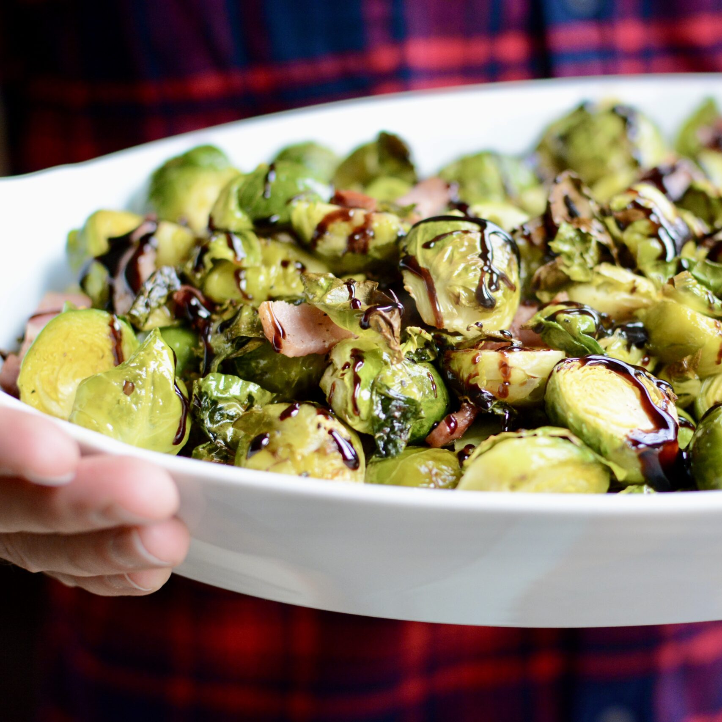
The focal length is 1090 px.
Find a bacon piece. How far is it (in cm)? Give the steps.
Location: (299, 328)
Opposite edges: (258, 316), (353, 338)
Size in pixels = √((353 − 258)² + (338 − 316)²) = 98 px
True size ≈ 2.4 cm
Depth = focal length × true size / size in pixels = 1090 × 2.4 / 98 = 26.7 cm
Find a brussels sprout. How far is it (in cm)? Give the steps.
Location: (535, 465)
Opposite edges: (465, 463), (607, 465)
Size in pixels = √((607 − 465)² + (465 − 463)²) = 142 px
True size ≈ 3.2 cm
Depth = focal length × true size / size in pixels = 1090 × 3.2 / 142 = 24.6 cm
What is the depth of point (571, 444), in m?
0.252
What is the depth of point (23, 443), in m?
0.220
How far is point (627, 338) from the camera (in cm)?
29.3
